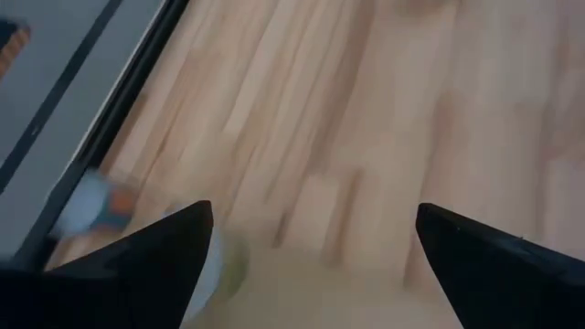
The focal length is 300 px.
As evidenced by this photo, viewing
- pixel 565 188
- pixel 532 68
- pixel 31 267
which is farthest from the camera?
pixel 532 68

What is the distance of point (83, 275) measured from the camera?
0.055 meters

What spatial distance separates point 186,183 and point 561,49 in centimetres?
53.3

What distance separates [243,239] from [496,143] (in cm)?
32.7

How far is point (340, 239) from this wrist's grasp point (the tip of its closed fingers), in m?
0.238

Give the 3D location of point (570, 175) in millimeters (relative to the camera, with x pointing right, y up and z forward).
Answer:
(331, -9, 351)

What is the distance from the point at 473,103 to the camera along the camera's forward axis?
1.256ft

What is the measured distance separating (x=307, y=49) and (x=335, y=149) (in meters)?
0.153

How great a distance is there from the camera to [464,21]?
423mm

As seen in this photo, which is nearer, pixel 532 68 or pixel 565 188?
pixel 565 188

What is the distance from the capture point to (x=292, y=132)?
0.377m

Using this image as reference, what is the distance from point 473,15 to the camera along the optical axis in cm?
42.7

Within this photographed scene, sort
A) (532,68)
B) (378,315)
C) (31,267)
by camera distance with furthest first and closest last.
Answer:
(532,68) → (31,267) → (378,315)

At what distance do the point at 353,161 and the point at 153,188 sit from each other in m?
0.246

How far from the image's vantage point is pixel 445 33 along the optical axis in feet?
1.371

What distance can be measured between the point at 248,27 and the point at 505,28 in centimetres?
36.9

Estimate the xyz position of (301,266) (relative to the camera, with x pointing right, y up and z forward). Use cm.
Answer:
(0.6, -9.5, 28.5)

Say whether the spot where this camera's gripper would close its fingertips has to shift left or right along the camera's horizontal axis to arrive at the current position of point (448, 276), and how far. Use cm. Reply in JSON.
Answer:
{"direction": "right", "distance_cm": 3.7}

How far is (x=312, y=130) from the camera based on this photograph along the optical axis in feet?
1.237

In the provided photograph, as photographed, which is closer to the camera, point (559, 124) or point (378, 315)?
point (378, 315)

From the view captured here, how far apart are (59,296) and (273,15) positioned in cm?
46.1

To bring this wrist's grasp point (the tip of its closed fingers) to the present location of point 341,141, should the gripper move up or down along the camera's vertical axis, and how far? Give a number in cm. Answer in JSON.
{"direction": "up", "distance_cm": 5.2}

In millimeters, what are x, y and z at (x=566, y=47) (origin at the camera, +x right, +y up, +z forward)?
(375, 165, 405)

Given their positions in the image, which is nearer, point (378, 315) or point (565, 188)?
point (378, 315)

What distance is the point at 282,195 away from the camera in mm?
353

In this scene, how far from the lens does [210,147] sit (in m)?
0.374

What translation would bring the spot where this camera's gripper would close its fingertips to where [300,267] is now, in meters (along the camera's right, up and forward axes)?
(-0.005, -0.077, 0.175)
